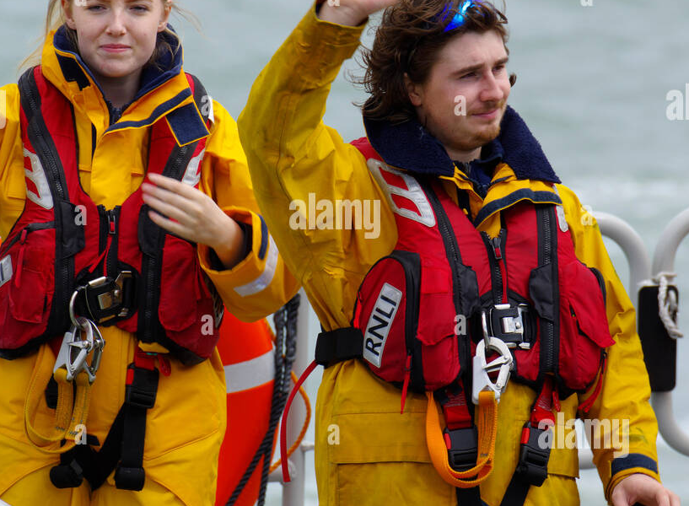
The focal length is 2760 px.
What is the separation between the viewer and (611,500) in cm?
506

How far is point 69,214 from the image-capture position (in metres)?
5.15

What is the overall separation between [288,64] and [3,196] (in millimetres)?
897

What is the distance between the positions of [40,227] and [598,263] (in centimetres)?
106

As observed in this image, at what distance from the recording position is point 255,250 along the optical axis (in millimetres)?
5078

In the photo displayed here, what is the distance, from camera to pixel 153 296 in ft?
17.0

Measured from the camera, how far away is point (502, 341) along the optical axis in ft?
15.8

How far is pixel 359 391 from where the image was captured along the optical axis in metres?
4.94

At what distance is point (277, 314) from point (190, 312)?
1.16 metres

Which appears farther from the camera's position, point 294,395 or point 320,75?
point 294,395

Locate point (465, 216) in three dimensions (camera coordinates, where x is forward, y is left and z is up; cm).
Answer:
(503, -22, 7)

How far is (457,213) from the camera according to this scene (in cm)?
502

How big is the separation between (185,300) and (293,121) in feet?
2.07

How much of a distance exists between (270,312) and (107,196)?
38 cm

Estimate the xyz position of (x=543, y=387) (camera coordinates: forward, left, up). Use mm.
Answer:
(4985, -359, -243)

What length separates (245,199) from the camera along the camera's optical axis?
538 cm

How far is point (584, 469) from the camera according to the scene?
6974mm

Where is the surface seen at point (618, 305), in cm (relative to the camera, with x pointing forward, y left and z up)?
(519, -52, -10)

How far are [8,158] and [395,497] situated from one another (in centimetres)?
102
